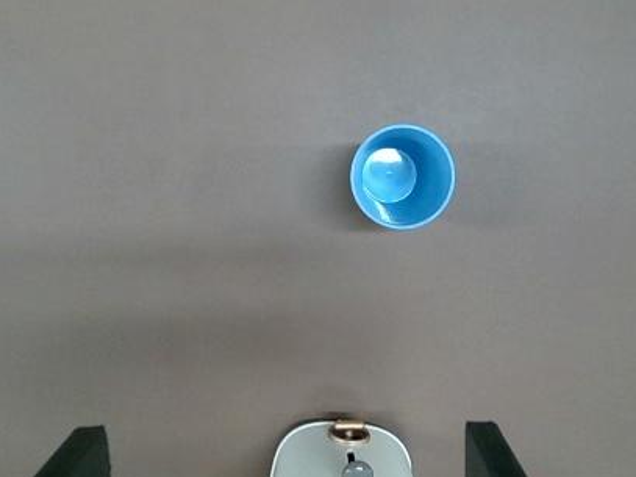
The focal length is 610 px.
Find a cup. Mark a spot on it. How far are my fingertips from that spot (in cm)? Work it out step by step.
Where the fingertips would meet: pixel (287, 433), depth ≈ 16.4 cm
Cup: pixel (402, 168), depth ≈ 57.0 cm
Ahead = object depth − fingertip depth = 57.0 − 16.4 = 40.6 cm
Right of the fingertips ≈ 8.1 cm
Down from the fingertips ≈ -10.3 cm
Distance = √(ahead² + right² + down²) = √(40.6² + 8.1² + (-10.3)²) = 42.7 cm
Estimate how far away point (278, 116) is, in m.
0.58
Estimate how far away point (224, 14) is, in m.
0.57
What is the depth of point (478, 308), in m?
0.59
